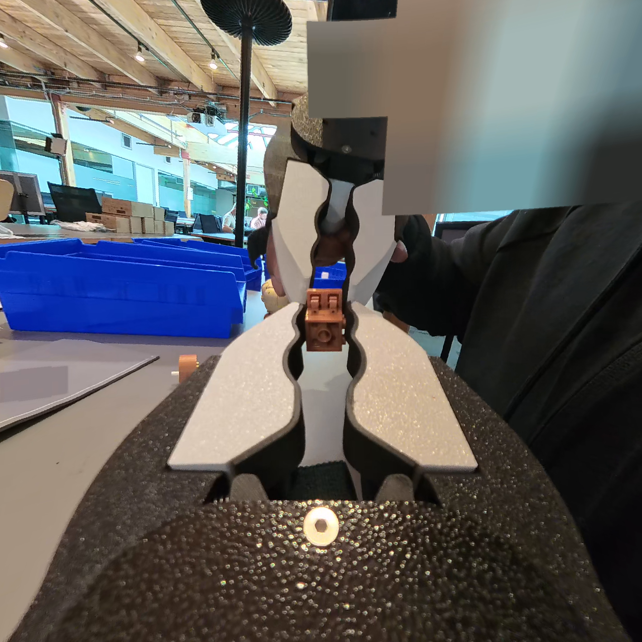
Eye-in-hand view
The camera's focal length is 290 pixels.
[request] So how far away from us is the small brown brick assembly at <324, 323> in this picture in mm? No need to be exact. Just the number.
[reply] 123
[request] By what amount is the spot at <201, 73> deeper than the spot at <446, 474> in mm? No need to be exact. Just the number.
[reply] 5105
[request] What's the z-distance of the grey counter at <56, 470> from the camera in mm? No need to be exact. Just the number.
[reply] 190
